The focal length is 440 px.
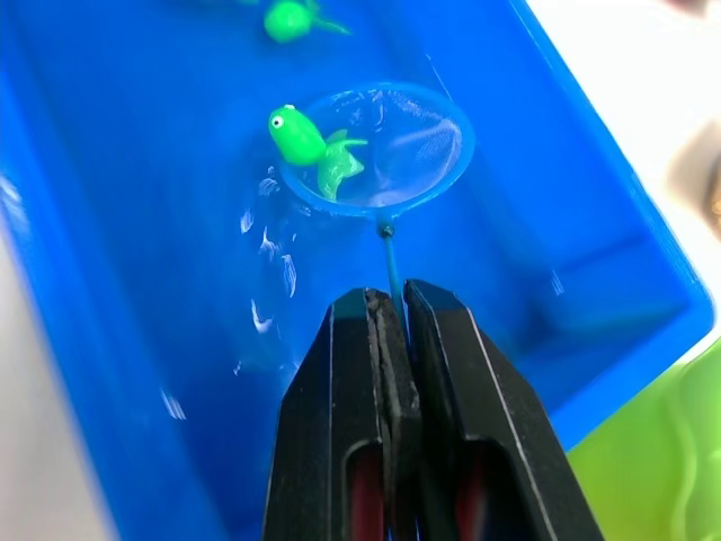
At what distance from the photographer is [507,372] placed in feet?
0.208

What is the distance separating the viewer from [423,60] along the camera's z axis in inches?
8.67

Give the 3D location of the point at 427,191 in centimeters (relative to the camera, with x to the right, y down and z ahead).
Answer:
(2.3, -2.6, 15.4)

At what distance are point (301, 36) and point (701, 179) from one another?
296mm

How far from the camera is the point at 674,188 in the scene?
301 mm

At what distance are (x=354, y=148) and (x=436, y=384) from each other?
0.131 meters

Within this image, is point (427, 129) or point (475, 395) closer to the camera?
point (475, 395)

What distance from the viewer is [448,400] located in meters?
0.060

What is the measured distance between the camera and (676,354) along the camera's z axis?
0.498ft

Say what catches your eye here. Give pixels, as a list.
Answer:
- net (441,169)

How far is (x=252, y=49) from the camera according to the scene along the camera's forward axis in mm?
202

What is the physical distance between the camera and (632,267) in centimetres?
17.3

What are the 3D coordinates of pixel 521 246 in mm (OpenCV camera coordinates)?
(76, -10, 210)

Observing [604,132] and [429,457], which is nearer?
[429,457]

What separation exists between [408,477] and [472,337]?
0.89 inches

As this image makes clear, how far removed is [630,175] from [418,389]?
14.4 centimetres

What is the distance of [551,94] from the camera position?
178 millimetres

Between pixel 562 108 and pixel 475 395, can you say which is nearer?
pixel 475 395
